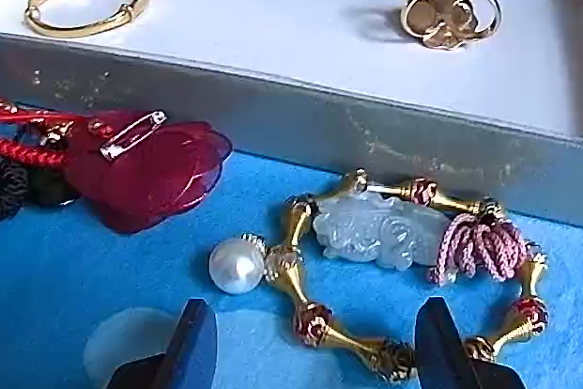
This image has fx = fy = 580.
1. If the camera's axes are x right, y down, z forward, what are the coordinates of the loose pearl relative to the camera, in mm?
(-19, 22, 141)
